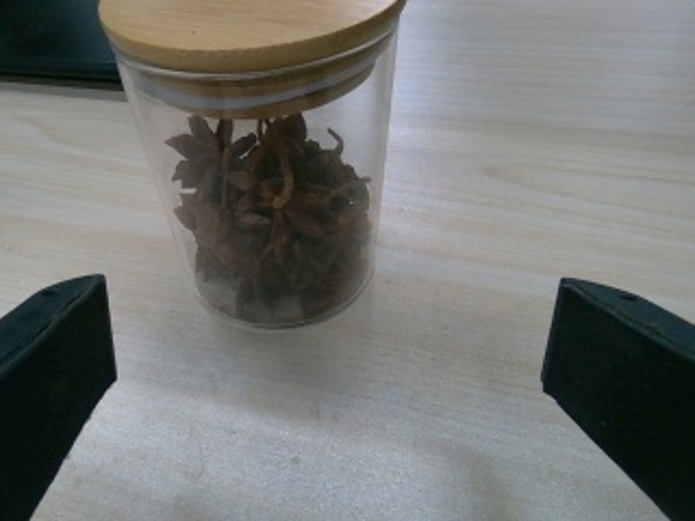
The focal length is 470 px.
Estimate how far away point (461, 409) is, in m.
0.124
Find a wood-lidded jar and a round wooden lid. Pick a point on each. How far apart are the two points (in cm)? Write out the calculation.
Wood-lidded jar: pixel (257, 77), depth: about 8.6 cm
Round wooden lid: pixel (181, 35), depth: about 8.7 cm
Offset across the image: about 1.7 cm
Depth offset = 8.7 - 8.6 = 0.1 cm
Distance = sqrt(offset across the image^2 + depth offset^2) = sqrt(1.7^2 + 0.1^2) = 1.7 cm
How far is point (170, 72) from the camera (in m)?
0.088
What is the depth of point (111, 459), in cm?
12.1
